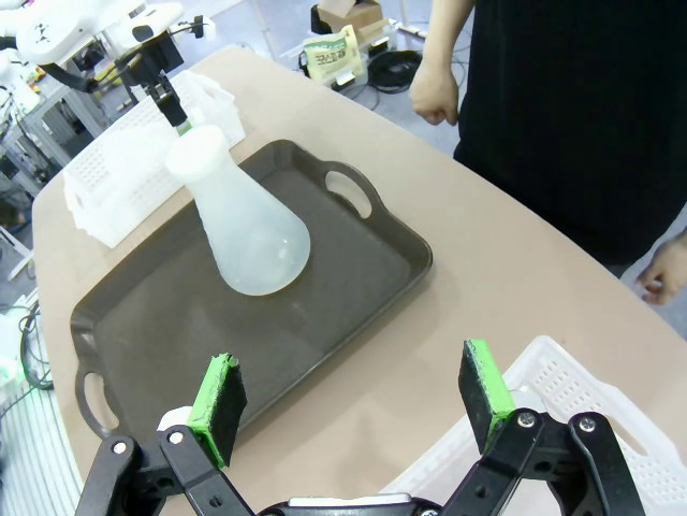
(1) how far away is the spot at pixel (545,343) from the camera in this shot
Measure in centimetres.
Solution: 24.7 cm.
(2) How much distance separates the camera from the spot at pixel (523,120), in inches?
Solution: 15.3 in.
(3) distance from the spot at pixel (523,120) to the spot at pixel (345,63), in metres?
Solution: 1.725 m.
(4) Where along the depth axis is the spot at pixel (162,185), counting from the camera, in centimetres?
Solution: 50.6 cm.
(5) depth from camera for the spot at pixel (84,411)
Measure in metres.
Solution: 0.347 m.
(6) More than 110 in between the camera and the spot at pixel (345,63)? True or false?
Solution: False.
